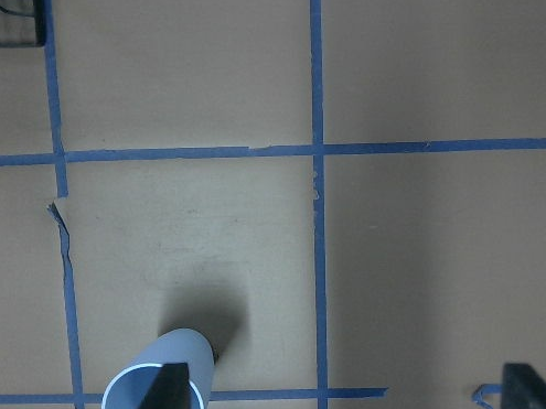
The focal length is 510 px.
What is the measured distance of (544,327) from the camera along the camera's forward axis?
1.584ft

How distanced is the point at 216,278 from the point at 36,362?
7.82 inches

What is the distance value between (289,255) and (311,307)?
0.055m

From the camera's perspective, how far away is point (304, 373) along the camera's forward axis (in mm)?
505

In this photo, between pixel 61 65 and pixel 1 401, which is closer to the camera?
pixel 61 65

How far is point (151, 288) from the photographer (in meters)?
0.502

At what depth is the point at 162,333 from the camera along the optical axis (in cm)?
50.8

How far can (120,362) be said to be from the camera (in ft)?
1.691

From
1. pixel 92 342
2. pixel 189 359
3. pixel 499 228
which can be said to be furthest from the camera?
pixel 92 342

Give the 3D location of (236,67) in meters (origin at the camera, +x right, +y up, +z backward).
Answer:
(-0.033, 0.125, -0.464)

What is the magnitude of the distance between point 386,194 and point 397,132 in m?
0.058

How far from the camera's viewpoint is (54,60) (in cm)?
47.3

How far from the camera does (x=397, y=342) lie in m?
0.494

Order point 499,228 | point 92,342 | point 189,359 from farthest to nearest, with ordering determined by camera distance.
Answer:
point 92,342, point 499,228, point 189,359

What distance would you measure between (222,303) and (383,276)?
157 mm

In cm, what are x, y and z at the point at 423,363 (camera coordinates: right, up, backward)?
(14.7, -15.6, -49.6)

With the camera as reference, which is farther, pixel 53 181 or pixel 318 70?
pixel 53 181

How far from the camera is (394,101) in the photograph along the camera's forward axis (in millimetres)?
459

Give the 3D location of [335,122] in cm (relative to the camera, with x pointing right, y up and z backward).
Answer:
(5.8, 7.5, -46.6)

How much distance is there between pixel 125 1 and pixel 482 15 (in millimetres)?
321

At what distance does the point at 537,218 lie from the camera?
46.7 cm

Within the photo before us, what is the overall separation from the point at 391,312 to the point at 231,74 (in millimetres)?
271

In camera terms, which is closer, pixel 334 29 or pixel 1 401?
pixel 334 29
